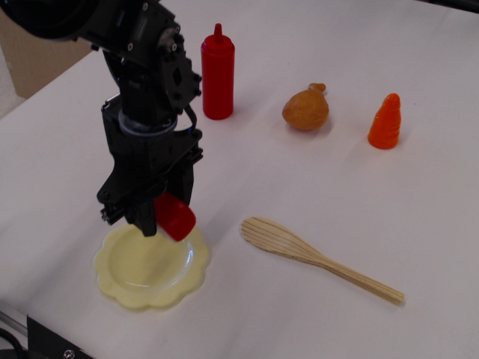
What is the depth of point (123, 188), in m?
0.329
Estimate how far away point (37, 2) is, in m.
0.179
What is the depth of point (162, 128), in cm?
30.8
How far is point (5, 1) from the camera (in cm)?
18.8
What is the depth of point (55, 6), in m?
0.183
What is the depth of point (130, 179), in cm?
33.5
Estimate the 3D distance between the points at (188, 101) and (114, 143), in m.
0.072
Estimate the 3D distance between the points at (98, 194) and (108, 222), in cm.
2.6
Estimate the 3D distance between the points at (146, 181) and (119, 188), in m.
0.020
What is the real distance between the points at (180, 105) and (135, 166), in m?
0.066
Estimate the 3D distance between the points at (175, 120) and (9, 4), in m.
0.138
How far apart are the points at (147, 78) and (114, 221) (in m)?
0.114
